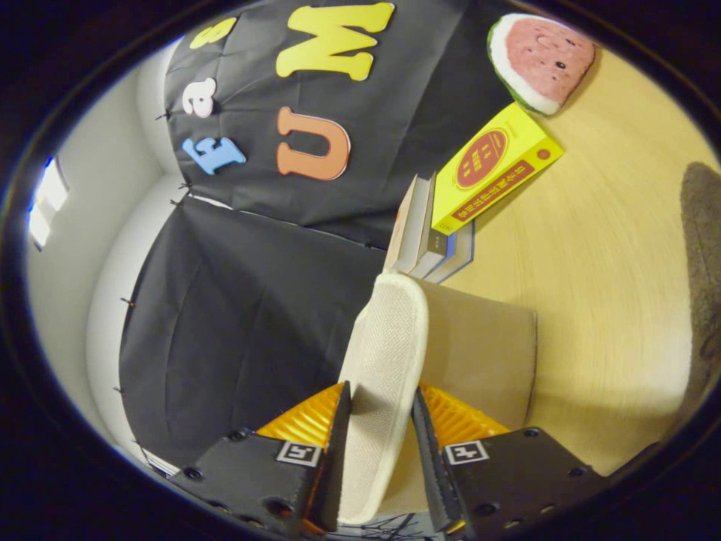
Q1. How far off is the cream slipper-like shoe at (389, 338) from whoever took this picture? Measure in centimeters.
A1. 13.3 cm

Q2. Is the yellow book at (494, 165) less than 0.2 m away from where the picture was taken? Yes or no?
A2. no

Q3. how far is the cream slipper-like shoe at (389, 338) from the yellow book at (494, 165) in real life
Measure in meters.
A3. 0.315 m

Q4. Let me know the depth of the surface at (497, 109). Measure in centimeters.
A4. 40.9 cm

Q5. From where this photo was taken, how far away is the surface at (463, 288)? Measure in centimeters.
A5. 38.2 cm

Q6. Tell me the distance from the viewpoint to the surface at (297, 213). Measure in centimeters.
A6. 111.3 cm

